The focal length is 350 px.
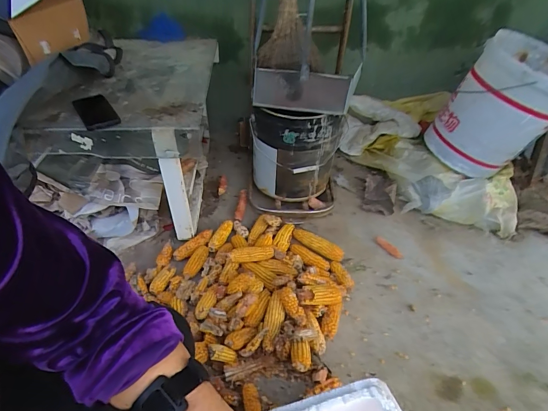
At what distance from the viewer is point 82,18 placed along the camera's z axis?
41.52 inches

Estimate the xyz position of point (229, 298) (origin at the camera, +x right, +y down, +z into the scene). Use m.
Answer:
(-0.120, 0.247, 0.932)

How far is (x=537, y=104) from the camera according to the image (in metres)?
1.064

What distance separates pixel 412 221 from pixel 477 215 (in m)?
0.200

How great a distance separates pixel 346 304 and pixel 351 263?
0.502 ft

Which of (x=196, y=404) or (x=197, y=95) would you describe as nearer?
(x=196, y=404)

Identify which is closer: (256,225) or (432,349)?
(432,349)

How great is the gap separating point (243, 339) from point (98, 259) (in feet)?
1.962

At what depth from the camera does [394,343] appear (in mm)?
936

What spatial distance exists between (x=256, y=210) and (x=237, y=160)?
0.362 meters

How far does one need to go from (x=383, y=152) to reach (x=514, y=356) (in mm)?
818

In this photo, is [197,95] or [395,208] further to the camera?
[395,208]

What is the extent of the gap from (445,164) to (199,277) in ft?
2.976

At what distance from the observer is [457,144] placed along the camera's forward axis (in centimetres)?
120.8

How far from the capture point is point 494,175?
126.2 centimetres

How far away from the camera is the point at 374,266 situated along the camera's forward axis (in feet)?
3.641

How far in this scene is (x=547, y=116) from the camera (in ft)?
3.584

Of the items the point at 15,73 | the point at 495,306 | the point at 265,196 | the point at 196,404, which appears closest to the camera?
the point at 196,404

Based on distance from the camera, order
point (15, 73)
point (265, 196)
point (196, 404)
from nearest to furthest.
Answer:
point (196, 404)
point (15, 73)
point (265, 196)

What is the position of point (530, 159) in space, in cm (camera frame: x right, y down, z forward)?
(95.8, -17.3, 142.3)

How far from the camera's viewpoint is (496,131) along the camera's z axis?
1144 mm

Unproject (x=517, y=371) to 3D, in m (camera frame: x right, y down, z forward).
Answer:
(0.584, 0.403, 0.912)

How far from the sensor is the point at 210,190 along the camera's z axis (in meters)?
1.339
